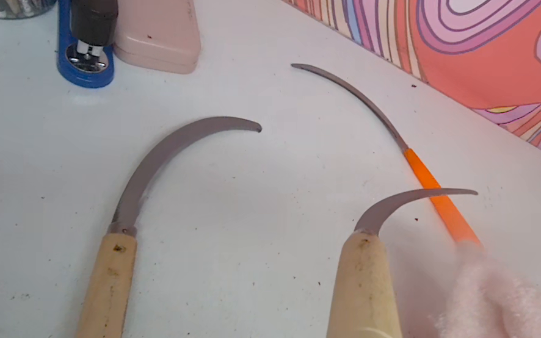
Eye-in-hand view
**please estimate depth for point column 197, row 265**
Approximately 312mm.

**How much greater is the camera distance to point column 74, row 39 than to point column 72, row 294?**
Approximately 85mm.

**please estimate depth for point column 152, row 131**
Approximately 358mm.

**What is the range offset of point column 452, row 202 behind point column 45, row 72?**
Approximately 137mm.

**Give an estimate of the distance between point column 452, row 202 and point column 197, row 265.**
Approximately 330mm.

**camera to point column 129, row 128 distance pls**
Approximately 350mm.

